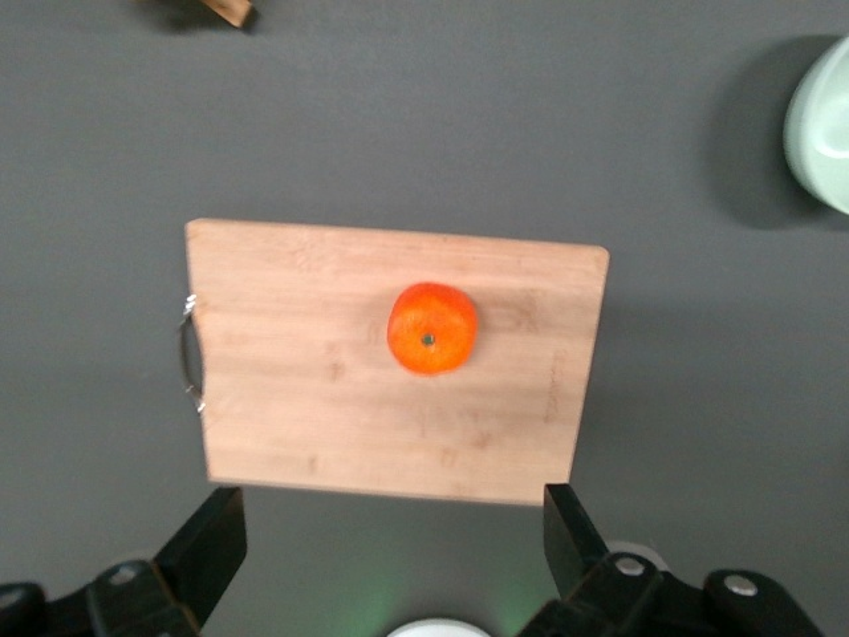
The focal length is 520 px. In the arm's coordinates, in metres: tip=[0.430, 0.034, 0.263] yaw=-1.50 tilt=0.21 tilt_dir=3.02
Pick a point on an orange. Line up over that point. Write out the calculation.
Orange: pixel (431, 331)
Going straight down, the gripper lands at: (424, 326)
Gap right in the picture ~ 0.005 m
Gap up in the picture ~ -0.003 m
Picture right, in the arm's axes = (cos(yaw), sin(yaw)) = (cos(-1.50), sin(-1.50)) = (0.071, -0.997)
Picture up, in the arm's axes = (-sin(yaw), cos(yaw)) = (0.997, 0.071)
Move = gap right * picture right + gap up * picture up = 0.005 * (0.071, -0.997) + (-0.003) * (0.997, 0.071) = (-0.003, -0.005) m
Target = tip + move = (0.430, 0.034) + (-0.003, -0.005) = (0.427, 0.029) m
Length of the move = sqrt((-0.003)**2 + (-0.005)**2) = 0.006 m
Lined up already (within 0.02 m)? 0.006 < 0.02, so yes
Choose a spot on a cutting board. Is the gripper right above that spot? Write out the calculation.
Cutting board: pixel (313, 408)
Going straight down, the gripper lands at: (424, 326)
Gap right in the picture ~ -0.103 m
Gap up in the picture ~ -0.091 m
Picture right, in the arm's axes = (cos(yaw), sin(yaw)) = (cos(-1.50), sin(-1.50)) = (0.071, -0.997)
Picture up, in the arm's axes = (-sin(yaw), cos(yaw)) = (0.997, 0.071)
Move = gap right * picture right + gap up * picture up = -0.103 * (0.071, -0.997) + (-0.091) * (0.997, 0.071) = (-0.098, 0.096) m
Target = tip + move = (0.430, 0.034) + (-0.098, 0.096) = (0.332, 0.130) m
Length of the move = sqrt((-0.098)**2 + 0.096**2) = 0.137 m
Lined up (within 0.02 m)? 0.137 >= 0.02, so no
